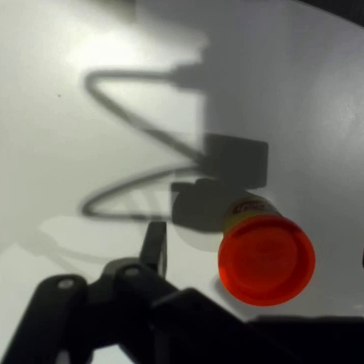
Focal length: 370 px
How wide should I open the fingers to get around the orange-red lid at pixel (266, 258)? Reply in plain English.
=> I'd put it at 5.3 cm.
